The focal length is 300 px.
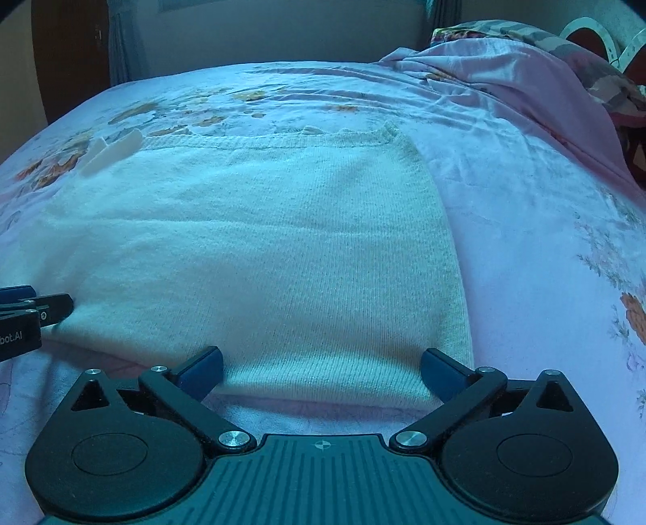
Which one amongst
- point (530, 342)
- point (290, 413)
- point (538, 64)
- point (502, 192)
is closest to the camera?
point (290, 413)

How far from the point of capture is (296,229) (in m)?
0.21

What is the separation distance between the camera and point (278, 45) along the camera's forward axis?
134.7 cm

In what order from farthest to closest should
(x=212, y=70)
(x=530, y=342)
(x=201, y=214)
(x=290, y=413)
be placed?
(x=212, y=70) → (x=201, y=214) → (x=530, y=342) → (x=290, y=413)

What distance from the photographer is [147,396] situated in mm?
74

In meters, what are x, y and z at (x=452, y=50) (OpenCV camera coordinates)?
(0.369, -0.649, 0.613)

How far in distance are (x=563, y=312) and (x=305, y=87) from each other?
596mm

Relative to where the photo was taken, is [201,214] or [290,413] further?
[201,214]

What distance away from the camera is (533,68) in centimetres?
42.5

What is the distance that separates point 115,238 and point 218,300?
116 millimetres

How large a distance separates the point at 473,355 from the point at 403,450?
11.3 cm

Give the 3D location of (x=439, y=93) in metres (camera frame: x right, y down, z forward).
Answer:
(0.288, -0.455, 0.601)

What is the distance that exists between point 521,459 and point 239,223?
21.0 cm

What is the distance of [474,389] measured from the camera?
7.6cm

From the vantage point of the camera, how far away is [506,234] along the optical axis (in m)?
0.22

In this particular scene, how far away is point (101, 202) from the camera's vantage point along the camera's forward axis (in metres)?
0.23

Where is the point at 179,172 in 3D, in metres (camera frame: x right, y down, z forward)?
(-0.144, -0.107, 0.267)

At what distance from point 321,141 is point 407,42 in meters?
1.69

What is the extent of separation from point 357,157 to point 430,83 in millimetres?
577

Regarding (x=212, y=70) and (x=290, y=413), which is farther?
(x=212, y=70)

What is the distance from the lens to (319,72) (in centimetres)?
65.3

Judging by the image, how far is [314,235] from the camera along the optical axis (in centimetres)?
20.4

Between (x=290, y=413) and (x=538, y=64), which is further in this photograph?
(x=538, y=64)
